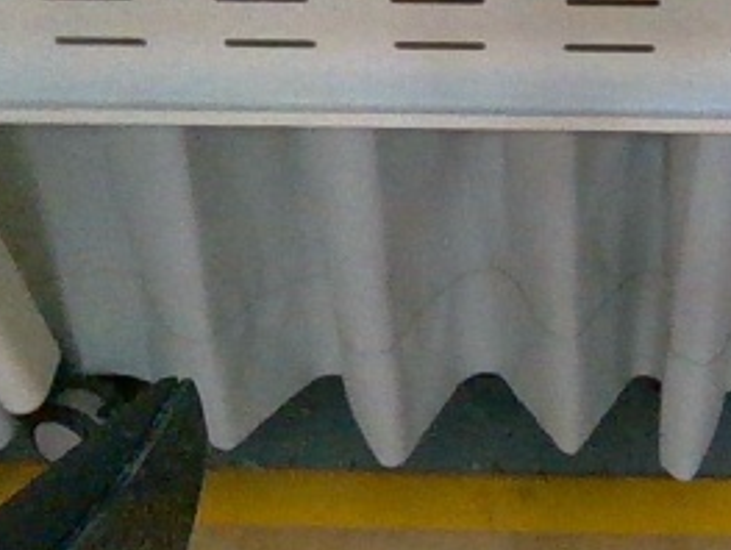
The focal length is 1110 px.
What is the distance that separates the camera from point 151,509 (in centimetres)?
9.4

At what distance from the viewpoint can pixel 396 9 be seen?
1.776 ft

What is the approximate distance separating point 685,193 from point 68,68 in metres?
0.379

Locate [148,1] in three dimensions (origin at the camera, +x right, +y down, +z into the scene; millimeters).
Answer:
(-103, -132, 543)

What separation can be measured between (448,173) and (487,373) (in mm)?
196

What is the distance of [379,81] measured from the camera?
578 millimetres

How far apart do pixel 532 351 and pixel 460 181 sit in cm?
14.3

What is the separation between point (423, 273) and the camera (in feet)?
2.563

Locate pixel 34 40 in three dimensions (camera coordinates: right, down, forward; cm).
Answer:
(-16.1, -11.7, 56.5)

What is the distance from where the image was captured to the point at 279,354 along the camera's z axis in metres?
0.862

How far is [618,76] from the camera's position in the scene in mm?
558

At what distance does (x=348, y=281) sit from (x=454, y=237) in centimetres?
8.2

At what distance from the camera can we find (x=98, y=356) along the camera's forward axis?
850 millimetres

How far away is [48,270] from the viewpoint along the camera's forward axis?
0.804m

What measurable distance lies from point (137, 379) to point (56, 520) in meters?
0.776

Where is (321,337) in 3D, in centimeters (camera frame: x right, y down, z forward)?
(-3.0, 4.4, 84.4)

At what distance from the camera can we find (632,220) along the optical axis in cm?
74.8
